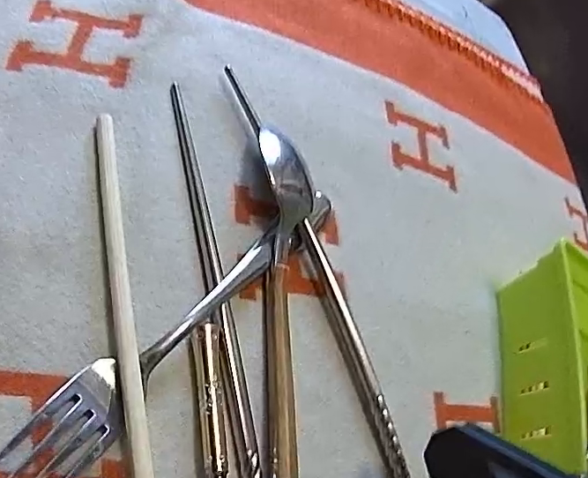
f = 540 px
point (60, 297) vs point (393, 33) nearer: Point (60, 297).
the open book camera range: Open book not found.
more distant of point (380, 62) / the twisted metal chopstick at pixel (373, 401): Point (380, 62).
gold-handled spoon pixel: (279, 383)
the fork at pixel (63, 428) camera range: 0.13 m.
